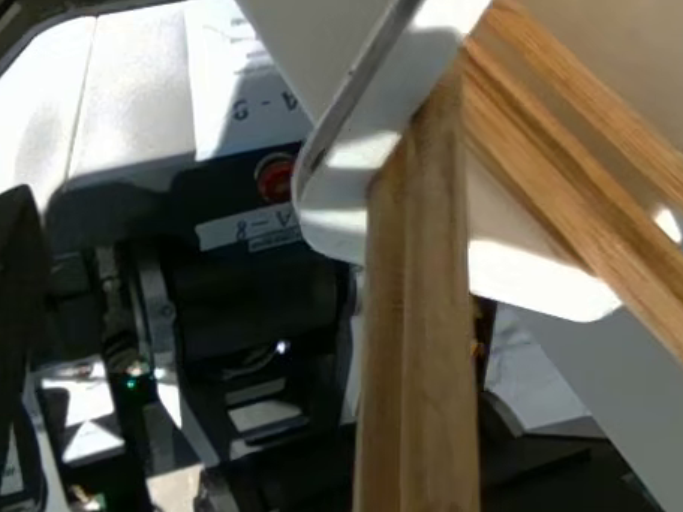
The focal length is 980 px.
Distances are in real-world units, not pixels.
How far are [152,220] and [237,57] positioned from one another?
0.11m

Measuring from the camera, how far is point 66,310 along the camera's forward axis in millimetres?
616

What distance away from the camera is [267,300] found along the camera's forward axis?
668mm

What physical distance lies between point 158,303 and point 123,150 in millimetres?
147

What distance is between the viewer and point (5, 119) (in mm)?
485

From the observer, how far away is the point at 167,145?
0.53 m

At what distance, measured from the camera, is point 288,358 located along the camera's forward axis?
2.358 feet

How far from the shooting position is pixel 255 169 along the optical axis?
0.56m

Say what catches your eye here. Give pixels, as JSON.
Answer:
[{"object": "chopsticks", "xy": [418, 382]}]

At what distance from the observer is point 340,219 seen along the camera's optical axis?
0.508 feet

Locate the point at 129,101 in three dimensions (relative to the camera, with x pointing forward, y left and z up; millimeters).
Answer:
(505, 110, 80)

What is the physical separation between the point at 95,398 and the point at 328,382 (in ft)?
0.55

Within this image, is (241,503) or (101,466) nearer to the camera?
(241,503)

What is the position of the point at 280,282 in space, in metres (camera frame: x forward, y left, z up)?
(0.659, 0.041, -0.017)

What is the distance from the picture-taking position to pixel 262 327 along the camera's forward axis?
2.241 ft
